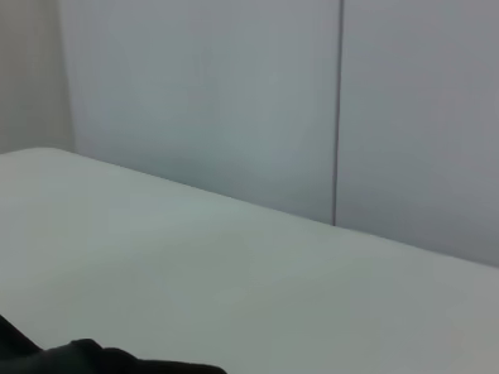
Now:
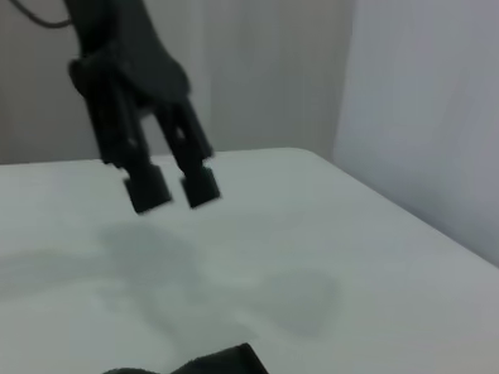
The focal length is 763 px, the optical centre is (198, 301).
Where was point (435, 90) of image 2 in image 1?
[148, 50]
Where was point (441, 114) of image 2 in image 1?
[160, 72]
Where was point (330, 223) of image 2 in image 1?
[80, 200]
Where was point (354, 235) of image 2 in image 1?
[106, 206]
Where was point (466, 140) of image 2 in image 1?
[190, 91]
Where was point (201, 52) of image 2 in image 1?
out of view
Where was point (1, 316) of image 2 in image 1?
out of view
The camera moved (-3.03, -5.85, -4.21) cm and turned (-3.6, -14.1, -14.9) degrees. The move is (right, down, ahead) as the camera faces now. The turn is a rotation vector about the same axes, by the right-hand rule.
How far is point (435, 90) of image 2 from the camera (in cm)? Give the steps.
In image 1: (148, 50)
Lens distortion: small
With the camera's turn undone = (148, 50) rotated by (3.6, 14.1, 14.9) degrees = (413, 9)
Shift in y = 9 − 90 = -81 px
Pixels from centre = 9 − 301 = -292 px
Depth = (focal length × move down − pixels from centre × move ahead) / shift = (763 × (-5.85) − (-292) × (-4.21)) / (-81) = (-4463.55 − 1229.32) / (-81) = -5692.87 / (-81) = 70.3 cm
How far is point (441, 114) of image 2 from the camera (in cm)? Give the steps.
In image 1: (160, 72)
Lens distortion: small
With the camera's turn undone = (160, 72) rotated by (3.6, 14.1, 14.9) degrees = (419, 35)
Shift in y = 35 − 114 = -79 px
Pixels from centre = 35 − 301 = -266 px
Depth = (focal length × move down − pixels from centre × move ahead) / shift = (763 × (-5.85) − (-266) × (-4.21)) / (-79) = (-4463.55 − 1119.86) / (-79) = -5583.41 / (-79) = 70.7 cm
